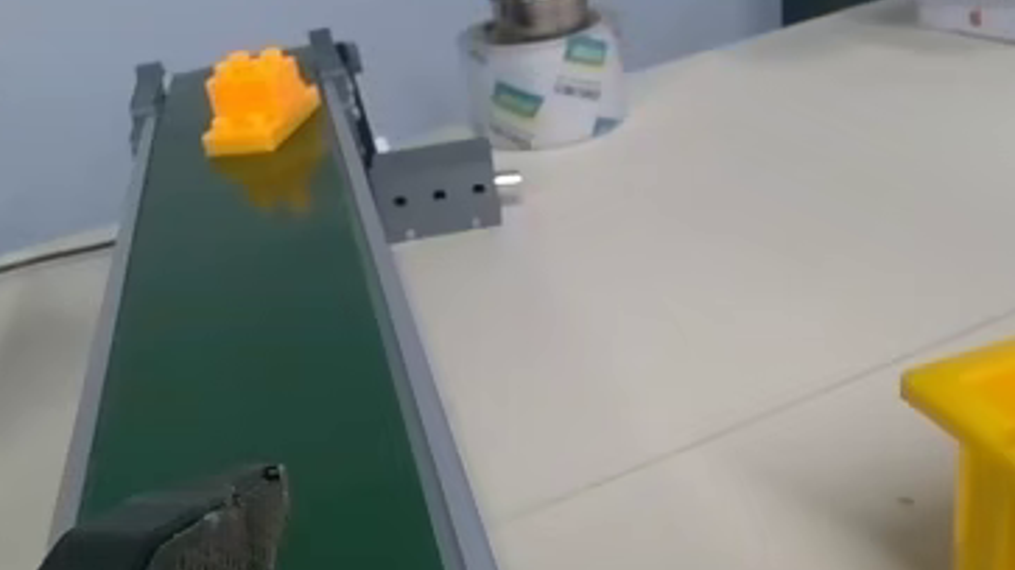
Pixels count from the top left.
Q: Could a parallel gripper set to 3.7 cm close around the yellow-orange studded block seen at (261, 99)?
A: No.
